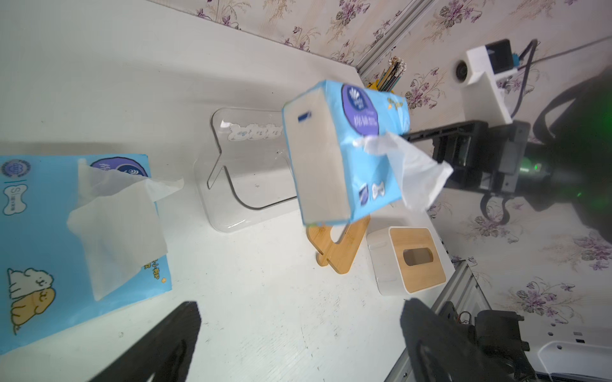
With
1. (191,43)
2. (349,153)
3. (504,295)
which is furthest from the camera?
(504,295)

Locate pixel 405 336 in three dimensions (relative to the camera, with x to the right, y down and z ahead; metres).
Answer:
(0.046, 0.061, 0.094)

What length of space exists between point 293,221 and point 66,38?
386 millimetres

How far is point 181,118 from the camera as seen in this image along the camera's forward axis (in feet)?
1.065

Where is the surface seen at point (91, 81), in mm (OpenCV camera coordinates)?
(-270, -130, 275)

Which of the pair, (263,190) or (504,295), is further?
(504,295)

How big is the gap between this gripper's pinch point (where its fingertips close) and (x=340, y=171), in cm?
7.8

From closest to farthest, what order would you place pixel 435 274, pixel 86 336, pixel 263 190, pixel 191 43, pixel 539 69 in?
pixel 86 336 → pixel 263 190 → pixel 191 43 → pixel 435 274 → pixel 539 69

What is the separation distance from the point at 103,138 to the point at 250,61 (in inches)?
12.43

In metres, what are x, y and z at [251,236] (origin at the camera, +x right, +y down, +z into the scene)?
(-0.075, 0.066, 0.319)

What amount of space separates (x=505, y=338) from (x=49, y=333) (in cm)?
60.3

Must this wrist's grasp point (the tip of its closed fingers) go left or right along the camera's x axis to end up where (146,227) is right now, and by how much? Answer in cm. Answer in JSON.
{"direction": "left", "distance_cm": 11.1}

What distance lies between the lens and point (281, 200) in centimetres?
37.5

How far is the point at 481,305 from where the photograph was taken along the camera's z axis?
2.151 feet

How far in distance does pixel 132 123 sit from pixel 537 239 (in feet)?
3.130

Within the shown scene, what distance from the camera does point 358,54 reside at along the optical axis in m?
0.794

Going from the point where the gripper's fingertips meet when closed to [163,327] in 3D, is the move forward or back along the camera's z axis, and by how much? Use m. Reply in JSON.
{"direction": "back", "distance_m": 0.019}

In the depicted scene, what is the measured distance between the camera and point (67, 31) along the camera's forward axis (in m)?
0.281

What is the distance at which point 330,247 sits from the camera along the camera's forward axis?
1.285 ft

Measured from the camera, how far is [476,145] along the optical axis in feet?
0.700

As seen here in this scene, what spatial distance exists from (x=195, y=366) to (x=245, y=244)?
0.444 feet

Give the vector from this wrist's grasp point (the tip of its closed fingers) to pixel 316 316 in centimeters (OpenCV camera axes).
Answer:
(2.3, 13.5, 23.6)

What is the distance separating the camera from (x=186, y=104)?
13.29 inches

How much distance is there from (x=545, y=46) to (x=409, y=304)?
80.4 centimetres

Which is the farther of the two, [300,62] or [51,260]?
[300,62]

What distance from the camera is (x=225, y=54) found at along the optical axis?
0.431 meters
